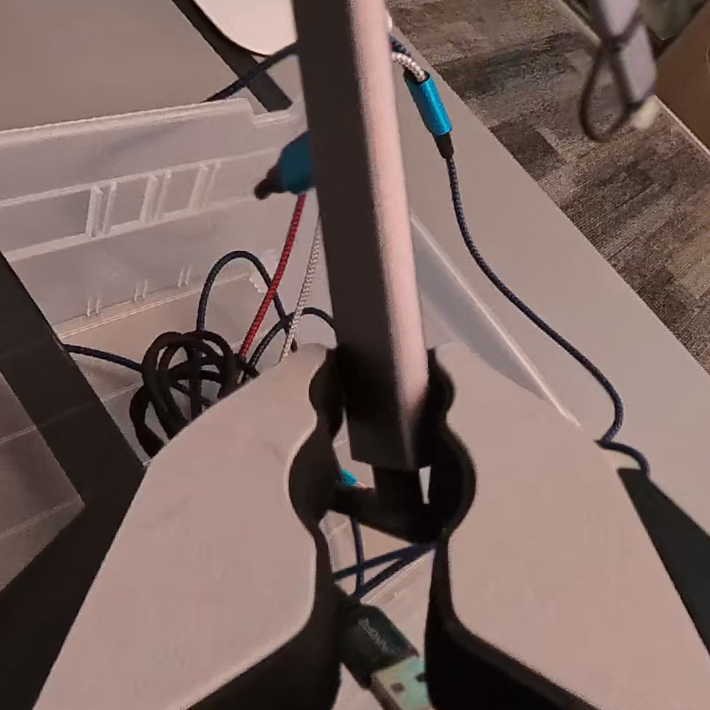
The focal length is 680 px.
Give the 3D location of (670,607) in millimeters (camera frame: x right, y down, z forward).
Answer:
(35, 28, 71)

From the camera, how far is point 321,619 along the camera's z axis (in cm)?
7.3

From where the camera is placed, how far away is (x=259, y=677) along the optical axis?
0.067m

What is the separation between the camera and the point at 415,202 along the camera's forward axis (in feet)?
1.496

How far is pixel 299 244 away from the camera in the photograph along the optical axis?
38.6cm

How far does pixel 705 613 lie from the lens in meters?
0.071

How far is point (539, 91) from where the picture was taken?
2.184 meters

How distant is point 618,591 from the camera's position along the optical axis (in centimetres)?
7.4

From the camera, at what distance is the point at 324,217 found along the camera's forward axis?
0.123 metres

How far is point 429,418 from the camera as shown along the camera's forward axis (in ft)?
0.388
